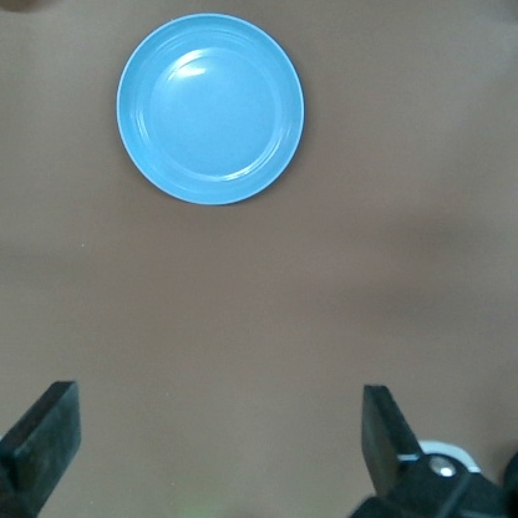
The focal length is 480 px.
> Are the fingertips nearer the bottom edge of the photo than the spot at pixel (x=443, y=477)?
no
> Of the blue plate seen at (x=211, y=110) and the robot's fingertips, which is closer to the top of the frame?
the blue plate seen at (x=211, y=110)
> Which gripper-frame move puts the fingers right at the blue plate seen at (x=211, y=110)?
left: 3.6 centimeters, up: 13.8 centimeters and forward: 38.1 centimeters
